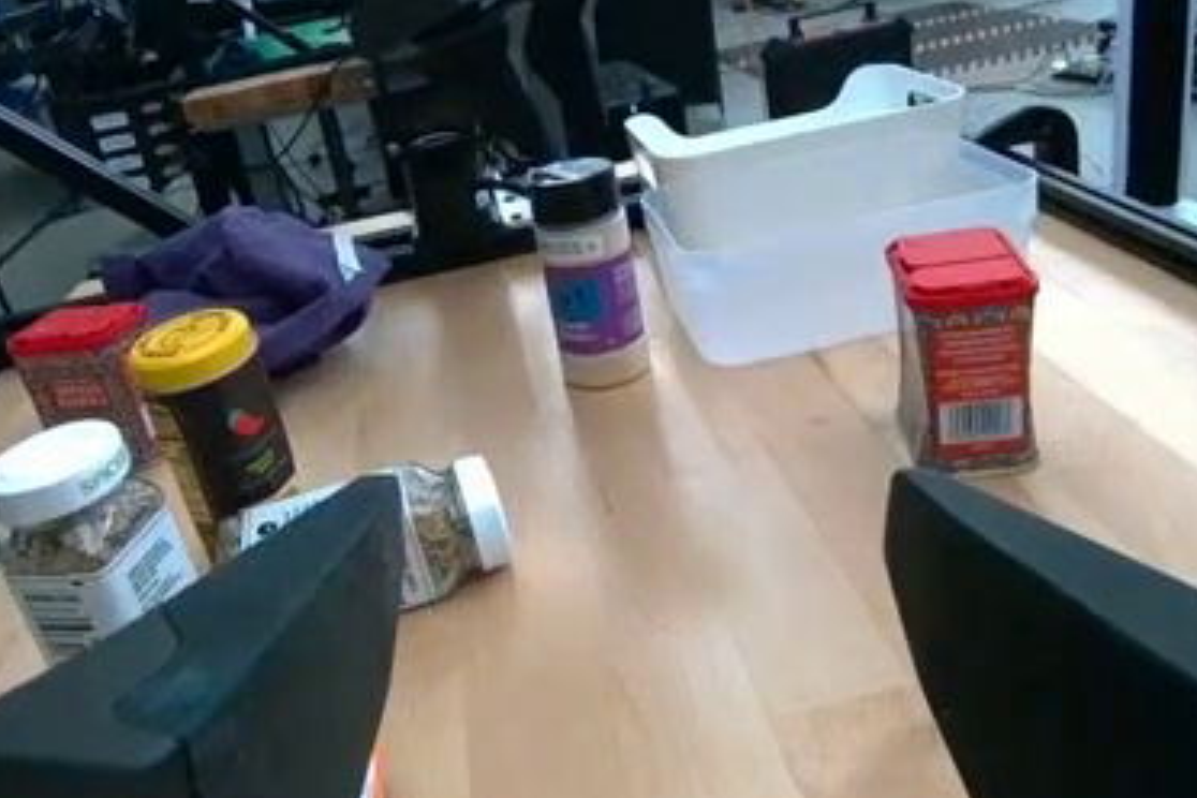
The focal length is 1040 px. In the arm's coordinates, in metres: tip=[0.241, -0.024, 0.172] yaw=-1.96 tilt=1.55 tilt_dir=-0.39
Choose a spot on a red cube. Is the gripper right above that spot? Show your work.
Red cube: at (957, 345)
Spot straight below the gripper: below the image
Gap right in the image ≈ 0.127 m
Gap up in the image ≈ 0.270 m
Image right, in the arm's axes = (cos(yaw), sin(yaw)) = (cos(-1.96), sin(-1.96)) = (-0.379, -0.925)
Image up, in the arm's axes = (-sin(yaw), cos(yaw)) = (0.925, -0.379)
Move = gap right · image right + gap up · image up = 0.127 · (-0.379, -0.925) + 0.270 · (0.925, -0.379) = (0.202, -0.220) m
Goal = tip + move = (0.241, -0.024) + (0.202, -0.220) = (0.443, -0.244) m
Length of the move = √(0.202² + (-0.220)²) = 0.299 m
Lined up (within 0.02 m)? 0.299 ≥ 0.02, so no
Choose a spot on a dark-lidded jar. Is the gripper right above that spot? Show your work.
Dark-lidded jar: at (590, 265)
Spot straight below the gripper: below the image
Gap right in the image ≈ -0.008 m
Gap up in the image ≈ 0.406 m
Image right, in the arm's axes = (cos(yaw), sin(yaw)) = (cos(-1.96), sin(-1.96)) = (-0.379, -0.925)
Image up, in the arm's axes = (-sin(yaw), cos(yaw)) = (0.925, -0.379)
Move = gap right · image right + gap up · image up = -0.008 · (-0.379, -0.925) + 0.406 · (0.925, -0.379) = (0.379, -0.146) m
Goal = tip + move = (0.241, -0.024) + (0.379, -0.146) = (0.620, -0.170) m
Length of the move = √(0.379² + (-0.146)²) = 0.406 m
Lined up (within 0.02 m)? 0.406 ≥ 0.02, so no
